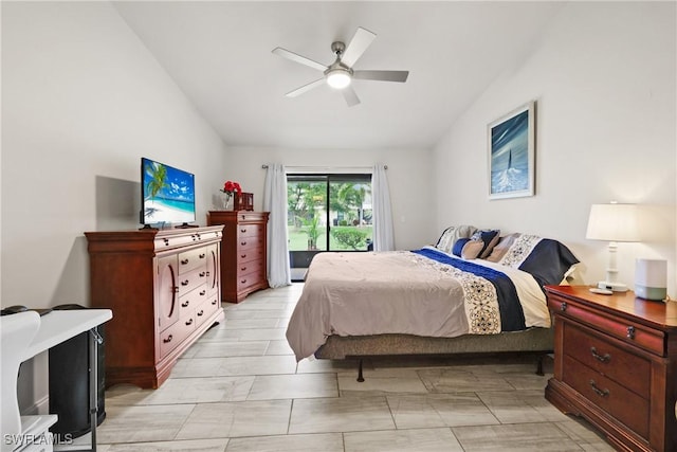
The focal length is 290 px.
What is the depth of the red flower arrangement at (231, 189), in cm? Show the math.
Opposite edges: (221, 189), (242, 189)
Actual size ≈ 31.8 cm
Apparent size = 242 − 221 = 21 px
Distance from the camera = focal length × actual size / apparent size = 290 × 31.8 / 21 = 439.1 cm
